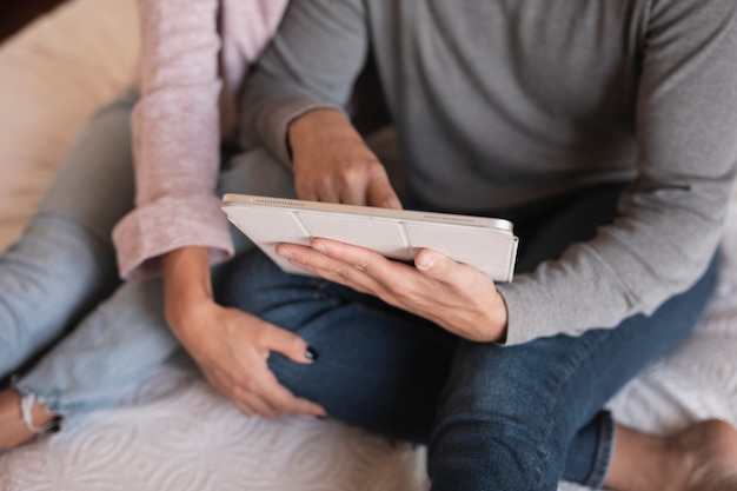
real length of the white tablet case at column 376, row 232: 23 cm
farther of the ribbed sleeve cuff at column 170, row 233 and the white tablet case at column 376, row 232: The ribbed sleeve cuff
